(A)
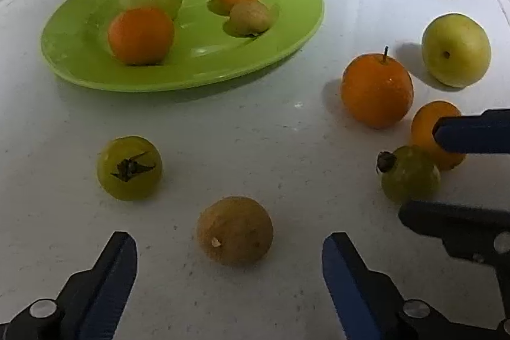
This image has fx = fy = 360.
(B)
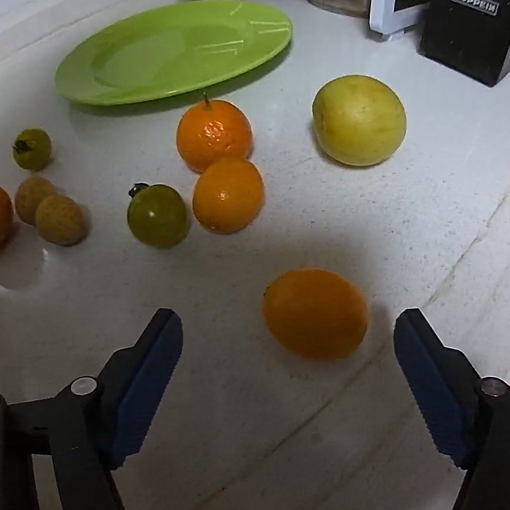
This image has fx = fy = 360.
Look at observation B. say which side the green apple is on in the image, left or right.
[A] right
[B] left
[A]

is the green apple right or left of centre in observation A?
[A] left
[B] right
[B]

